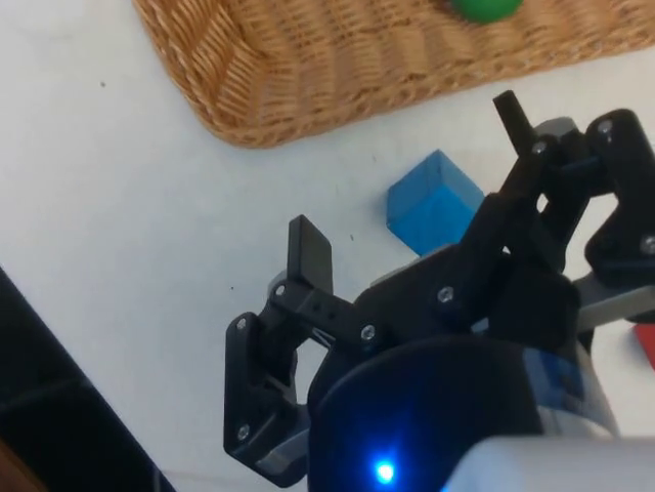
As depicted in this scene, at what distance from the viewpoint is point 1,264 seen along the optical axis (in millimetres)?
516

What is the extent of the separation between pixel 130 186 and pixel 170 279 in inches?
3.47

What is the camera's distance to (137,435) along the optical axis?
0.637 metres

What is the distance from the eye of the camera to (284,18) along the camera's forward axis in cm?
37.2

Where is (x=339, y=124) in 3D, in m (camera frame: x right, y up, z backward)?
(0.006, 0.076, -0.359)

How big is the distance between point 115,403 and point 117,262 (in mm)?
176

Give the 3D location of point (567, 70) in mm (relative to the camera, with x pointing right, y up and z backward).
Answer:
(147, 115, -388)

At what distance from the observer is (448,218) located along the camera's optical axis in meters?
0.396

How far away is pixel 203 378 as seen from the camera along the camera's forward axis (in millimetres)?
581

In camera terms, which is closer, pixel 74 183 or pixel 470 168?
pixel 470 168

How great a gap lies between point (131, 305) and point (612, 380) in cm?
41.7

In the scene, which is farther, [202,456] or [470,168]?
[202,456]

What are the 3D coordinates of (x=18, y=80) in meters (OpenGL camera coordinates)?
(-0.208, 0.118, -0.420)

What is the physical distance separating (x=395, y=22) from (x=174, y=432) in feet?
1.486

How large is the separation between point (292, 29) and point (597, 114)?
201 mm

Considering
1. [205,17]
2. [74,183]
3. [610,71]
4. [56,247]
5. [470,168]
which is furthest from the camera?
[56,247]

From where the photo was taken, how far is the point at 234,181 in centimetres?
45.3

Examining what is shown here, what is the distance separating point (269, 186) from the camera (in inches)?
17.81

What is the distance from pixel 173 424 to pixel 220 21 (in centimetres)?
40.9

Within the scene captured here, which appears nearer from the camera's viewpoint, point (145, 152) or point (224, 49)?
point (224, 49)

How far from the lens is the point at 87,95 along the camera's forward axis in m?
0.423

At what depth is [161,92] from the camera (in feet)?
1.370

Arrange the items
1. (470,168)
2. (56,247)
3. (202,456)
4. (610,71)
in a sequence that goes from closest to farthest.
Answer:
(610,71)
(470,168)
(56,247)
(202,456)
